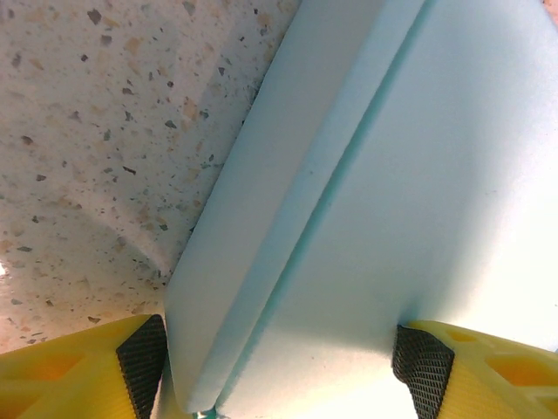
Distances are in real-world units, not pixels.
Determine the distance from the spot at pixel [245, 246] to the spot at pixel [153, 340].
1.5 inches
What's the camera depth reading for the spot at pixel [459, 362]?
2.6 inches
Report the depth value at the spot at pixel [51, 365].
2.7 inches
